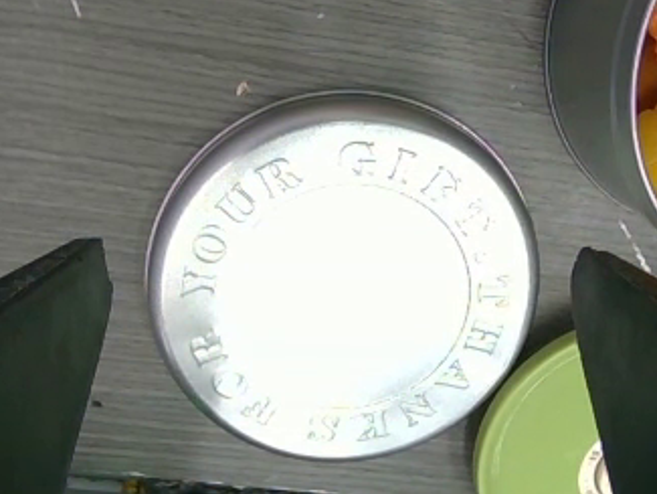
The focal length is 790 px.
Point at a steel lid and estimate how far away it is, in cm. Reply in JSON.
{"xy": [342, 258], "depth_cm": 25.9}
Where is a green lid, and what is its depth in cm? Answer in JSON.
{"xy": [540, 468], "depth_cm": 29.5}
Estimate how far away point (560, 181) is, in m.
0.275
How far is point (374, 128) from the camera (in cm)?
24.8
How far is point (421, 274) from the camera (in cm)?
26.4
